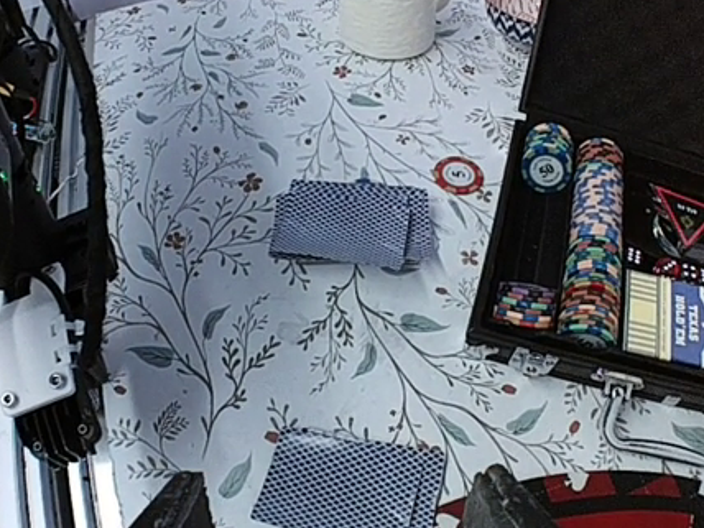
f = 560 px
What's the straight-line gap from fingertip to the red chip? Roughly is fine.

approx. 15 inches

